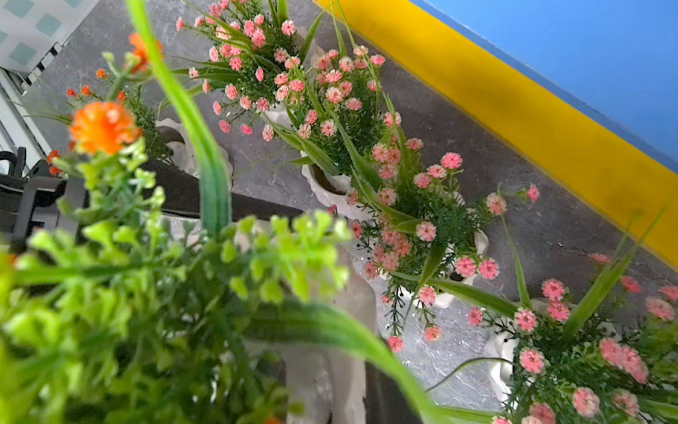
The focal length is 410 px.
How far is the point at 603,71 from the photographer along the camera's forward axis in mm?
246

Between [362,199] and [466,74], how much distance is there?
0.21 meters

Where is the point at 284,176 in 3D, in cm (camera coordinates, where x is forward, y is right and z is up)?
(43.9, -6.0, 3.8)

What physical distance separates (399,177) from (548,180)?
7.65 inches

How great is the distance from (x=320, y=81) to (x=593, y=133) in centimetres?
25.7

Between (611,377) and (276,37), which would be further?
(276,37)

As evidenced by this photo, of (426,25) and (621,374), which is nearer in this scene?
(621,374)

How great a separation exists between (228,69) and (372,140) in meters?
0.14

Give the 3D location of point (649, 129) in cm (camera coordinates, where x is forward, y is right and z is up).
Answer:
(23.6, 17.4, 4.5)

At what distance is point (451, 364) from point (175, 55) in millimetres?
458

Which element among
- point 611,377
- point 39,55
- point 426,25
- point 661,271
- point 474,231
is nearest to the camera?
point 611,377

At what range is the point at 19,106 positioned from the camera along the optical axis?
0.56 metres

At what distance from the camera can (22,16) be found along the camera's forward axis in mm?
559

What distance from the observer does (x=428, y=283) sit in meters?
0.24

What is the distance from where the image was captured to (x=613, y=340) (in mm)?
205

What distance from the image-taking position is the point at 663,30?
0.792 ft

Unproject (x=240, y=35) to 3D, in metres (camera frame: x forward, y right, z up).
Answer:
(0.289, -0.075, 0.124)

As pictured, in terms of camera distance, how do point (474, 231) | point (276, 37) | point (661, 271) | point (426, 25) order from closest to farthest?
point (474, 231) → point (276, 37) → point (661, 271) → point (426, 25)

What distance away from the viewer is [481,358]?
0.37m

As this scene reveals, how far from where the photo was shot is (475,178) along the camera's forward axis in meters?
0.39

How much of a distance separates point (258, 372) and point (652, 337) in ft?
0.69

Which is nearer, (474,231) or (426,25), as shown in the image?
(474,231)

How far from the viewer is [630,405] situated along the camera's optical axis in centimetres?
20.5
